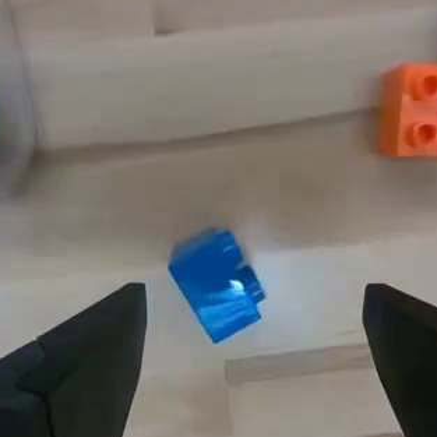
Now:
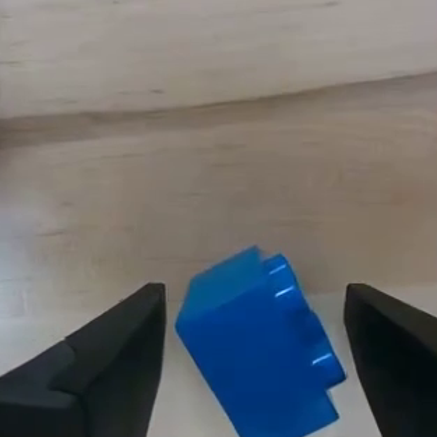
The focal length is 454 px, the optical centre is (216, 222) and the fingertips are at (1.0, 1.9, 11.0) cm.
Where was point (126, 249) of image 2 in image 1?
[131, 230]
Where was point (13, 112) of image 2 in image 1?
[56, 145]
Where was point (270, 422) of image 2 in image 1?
[223, 323]
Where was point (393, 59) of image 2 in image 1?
[295, 109]
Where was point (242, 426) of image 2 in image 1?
[207, 322]
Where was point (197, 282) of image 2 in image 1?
[178, 247]
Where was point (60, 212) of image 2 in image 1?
[88, 208]
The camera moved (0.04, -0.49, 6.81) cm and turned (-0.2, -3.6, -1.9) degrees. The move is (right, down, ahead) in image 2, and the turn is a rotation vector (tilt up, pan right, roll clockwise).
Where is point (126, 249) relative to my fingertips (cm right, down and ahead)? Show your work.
Match in image 1: (131, 230)
Lens distortion: small
Corrected for the turn = (131, 230) rotated by (0.2, 3.6, 1.9) degrees = (160, 226)
Shift in x = 160 − 126 = 34 px
Pixels from centre = 160 − 216 = -56 px
Depth = (focal length × move right − pixels from centre × move ahead) ÷ shift = (454 × 0.04 − (-56) × 6.81) ÷ 34 = (18.16 − (-381.36)) ÷ 34 = 399.52 ÷ 34 = 11.8 cm
Right of the camera = (x − centre x) × depth ÷ focal length = (126 − 216) × 11.8 ÷ 454 = -2.3 cm
Down from the camera = (y − centre y) × depth ÷ focal length = (249 − 222) × 11.8 ÷ 454 = 0.7 cm
Offset = (right, down, depth) − fingertips = (-2.3, 0.7, 11.8) − (1.0, 1.9, 11.0) = (-3.3, -1.2, 0.8) cm
Between the fingers? maybe
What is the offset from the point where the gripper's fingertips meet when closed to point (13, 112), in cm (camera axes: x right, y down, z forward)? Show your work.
Match in image 1: (56, 145)
Lens distortion: small
Corrected for the turn = (56, 145) rotated by (0.2, 3.6, 1.9) degrees = (90, 140)
Shift in x = 90 − 13 = 77 px
Pixels from centre = 90 − 216 = -126 px
Depth = (focal length × move right − pixels from centre × move ahead) ÷ shift = (454 × 0.04 − (-126) × 6.81) ÷ 77 = (18.16 − (-858.06)) ÷ 77 = 876.22 ÷ 77 = 11.4 cm
Right of the camera = (x − centre x) × depth ÷ focal length = (13 − 216) × 11.4 ÷ 454 = -5.1 cm
Down from the camera = (y − centre y) × depth ÷ focal length = (112 − 222) × 11.4 ÷ 454 = -2.8 cm
Offset = (right, down, depth) − fingertips = (-5.1, -2.8, 11.4) − (1.0, 1.9, 11.0) = (-6.1, -4.7, 0.4) cm
Between the fingers? no
